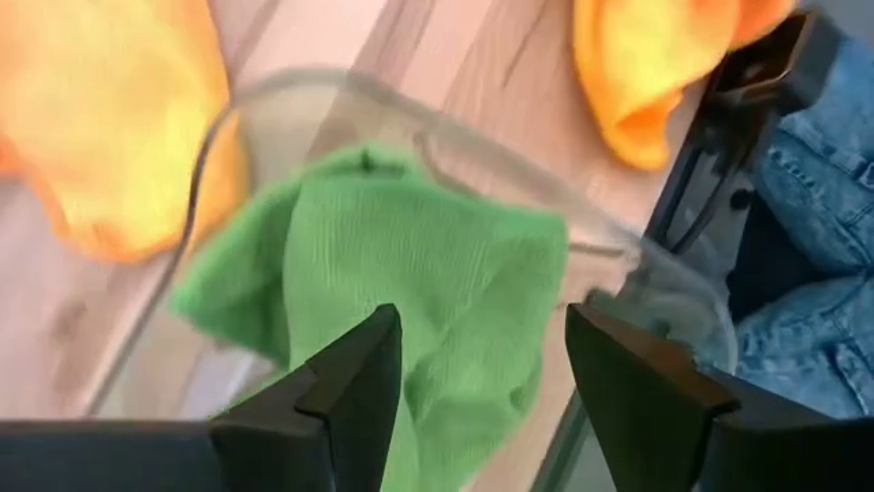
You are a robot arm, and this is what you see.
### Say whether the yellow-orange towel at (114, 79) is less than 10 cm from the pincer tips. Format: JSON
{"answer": false}

